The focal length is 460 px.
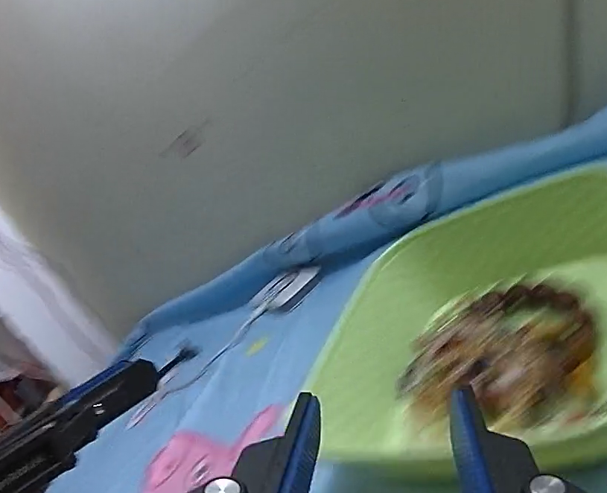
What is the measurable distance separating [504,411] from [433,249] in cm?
13.9

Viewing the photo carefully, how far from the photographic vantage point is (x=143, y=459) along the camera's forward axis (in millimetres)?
426

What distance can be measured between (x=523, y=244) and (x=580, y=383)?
0.111 meters

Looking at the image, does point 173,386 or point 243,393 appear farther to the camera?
point 173,386

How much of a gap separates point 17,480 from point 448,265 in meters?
0.275

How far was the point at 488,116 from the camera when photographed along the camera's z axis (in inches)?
14.06

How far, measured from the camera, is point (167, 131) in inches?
20.63

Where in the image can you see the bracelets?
(506, 355)

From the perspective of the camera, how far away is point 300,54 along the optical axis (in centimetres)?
40.1

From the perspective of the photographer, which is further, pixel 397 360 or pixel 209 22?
pixel 209 22

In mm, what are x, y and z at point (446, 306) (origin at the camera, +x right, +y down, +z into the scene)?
(95, 39, 291)

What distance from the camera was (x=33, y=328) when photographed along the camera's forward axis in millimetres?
826

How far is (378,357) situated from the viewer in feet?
0.859

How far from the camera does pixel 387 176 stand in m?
0.437

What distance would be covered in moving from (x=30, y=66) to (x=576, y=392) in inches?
29.23

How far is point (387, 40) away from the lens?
0.359m

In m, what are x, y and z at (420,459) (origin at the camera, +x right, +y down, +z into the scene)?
(0.039, 0.075, 0.144)

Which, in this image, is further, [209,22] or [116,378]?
[209,22]
